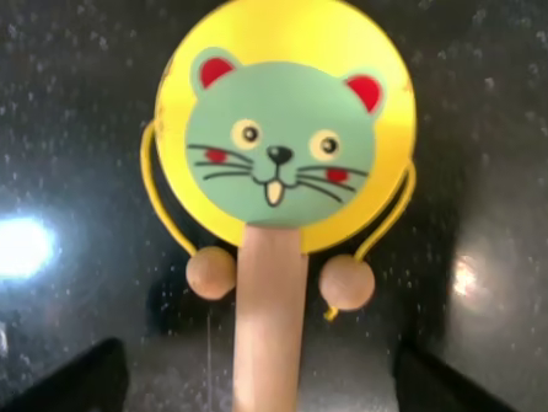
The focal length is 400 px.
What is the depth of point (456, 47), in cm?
7.9
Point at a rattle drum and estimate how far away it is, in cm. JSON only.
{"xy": [281, 129], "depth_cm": 7.5}
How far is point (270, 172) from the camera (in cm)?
7.7
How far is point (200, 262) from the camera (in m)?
0.088
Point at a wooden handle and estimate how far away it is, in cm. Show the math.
Location: (263, 332)
Edge pixels: (234, 333), (302, 336)
Size in pixels = √((302 - 234)² + (336 - 333)²) = 68 px
Real size ≈ 1.5 cm
Distance = focal length × real size / size in pixels = 400 × 1.5 / 68 = 8.8 cm
